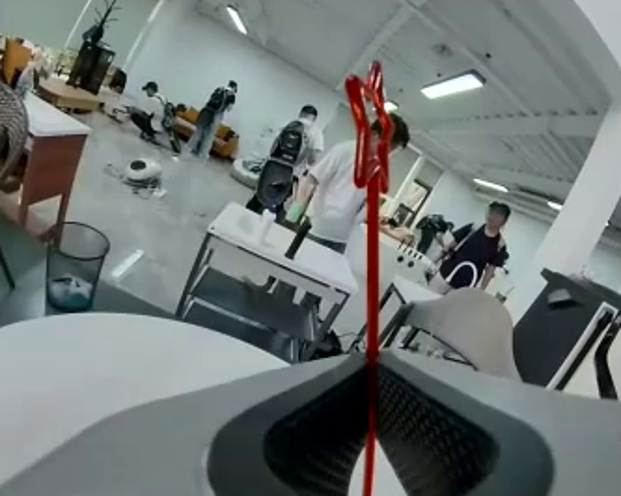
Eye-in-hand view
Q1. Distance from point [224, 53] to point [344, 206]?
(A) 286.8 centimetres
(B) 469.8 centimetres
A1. B

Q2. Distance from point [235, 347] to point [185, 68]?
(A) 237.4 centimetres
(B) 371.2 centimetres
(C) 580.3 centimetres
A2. C

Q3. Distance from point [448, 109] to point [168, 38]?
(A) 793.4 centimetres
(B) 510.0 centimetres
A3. B

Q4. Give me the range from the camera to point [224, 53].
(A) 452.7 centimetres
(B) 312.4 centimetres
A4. A

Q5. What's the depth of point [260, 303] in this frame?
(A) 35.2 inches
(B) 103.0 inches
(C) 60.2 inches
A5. C

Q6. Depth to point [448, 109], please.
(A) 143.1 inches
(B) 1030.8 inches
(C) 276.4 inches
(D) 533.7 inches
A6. A

